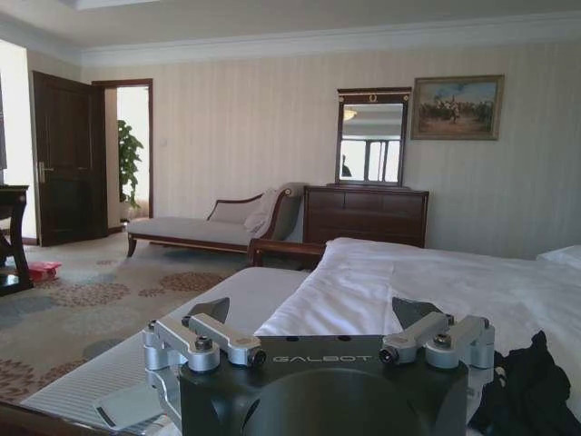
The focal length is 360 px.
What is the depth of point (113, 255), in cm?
391.7
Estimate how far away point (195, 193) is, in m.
4.403
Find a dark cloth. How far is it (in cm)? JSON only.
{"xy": [523, 401], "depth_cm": 50.9}
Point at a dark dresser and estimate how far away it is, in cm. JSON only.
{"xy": [366, 213], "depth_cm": 336.0}
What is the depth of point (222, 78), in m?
4.138
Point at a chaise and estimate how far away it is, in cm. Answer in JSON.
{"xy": [265, 215], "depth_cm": 354.1}
